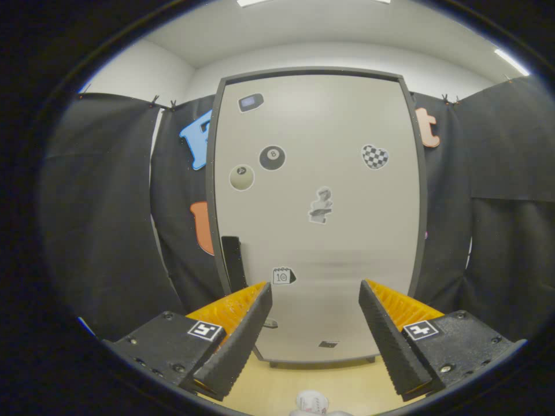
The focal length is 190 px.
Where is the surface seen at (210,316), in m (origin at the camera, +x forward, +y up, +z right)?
(0.089, -0.074, -0.045)

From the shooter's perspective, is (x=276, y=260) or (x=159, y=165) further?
(x=159, y=165)

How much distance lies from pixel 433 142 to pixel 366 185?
841mm

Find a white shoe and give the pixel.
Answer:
[313,401]

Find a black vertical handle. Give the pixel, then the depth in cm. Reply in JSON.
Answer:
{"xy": [232, 260], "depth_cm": 31.8}

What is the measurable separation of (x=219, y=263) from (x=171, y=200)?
27.92 inches

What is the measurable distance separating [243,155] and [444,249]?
3.574ft

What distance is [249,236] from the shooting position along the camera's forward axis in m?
0.32

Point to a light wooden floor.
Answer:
[340,385]

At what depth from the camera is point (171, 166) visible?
0.87 m

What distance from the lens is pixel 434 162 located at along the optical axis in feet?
2.19

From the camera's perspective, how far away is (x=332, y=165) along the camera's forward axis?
284mm

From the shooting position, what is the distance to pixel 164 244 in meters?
0.85

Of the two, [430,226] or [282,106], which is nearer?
[282,106]

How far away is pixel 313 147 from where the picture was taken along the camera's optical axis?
0.29m

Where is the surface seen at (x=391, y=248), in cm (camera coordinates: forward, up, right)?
(27.3, -8.3, 19.6)

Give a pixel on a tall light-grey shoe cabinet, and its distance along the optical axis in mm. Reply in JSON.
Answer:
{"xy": [340, 231], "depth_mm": 290}

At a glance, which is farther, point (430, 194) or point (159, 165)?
point (159, 165)

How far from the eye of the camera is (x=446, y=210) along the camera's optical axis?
0.67 m

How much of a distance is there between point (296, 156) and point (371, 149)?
12.7 cm

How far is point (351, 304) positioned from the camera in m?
0.30
